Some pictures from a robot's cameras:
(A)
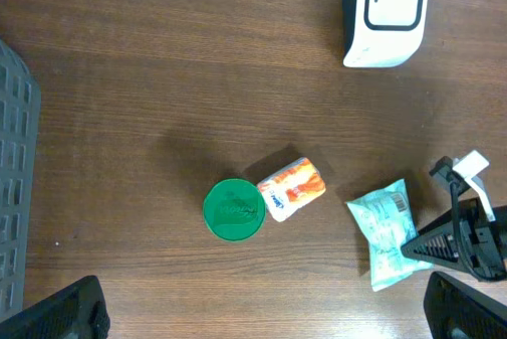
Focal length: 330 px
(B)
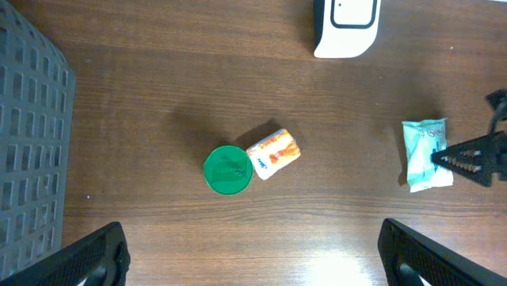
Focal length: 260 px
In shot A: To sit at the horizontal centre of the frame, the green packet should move left.
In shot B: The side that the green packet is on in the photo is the right.
